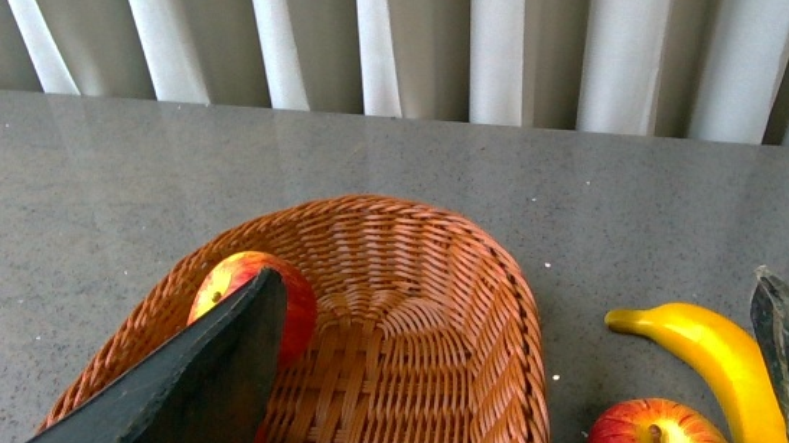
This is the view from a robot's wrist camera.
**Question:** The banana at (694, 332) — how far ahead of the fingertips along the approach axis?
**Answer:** roughly 19.6 centimeters

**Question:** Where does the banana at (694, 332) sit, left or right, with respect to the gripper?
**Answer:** right

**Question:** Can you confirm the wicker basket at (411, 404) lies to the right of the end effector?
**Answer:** nope

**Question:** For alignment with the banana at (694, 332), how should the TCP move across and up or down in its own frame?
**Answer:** 14.6 centimeters to the right, then 21.5 centimeters down

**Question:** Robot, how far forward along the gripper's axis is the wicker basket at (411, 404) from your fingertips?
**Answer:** roughly 14.8 centimeters

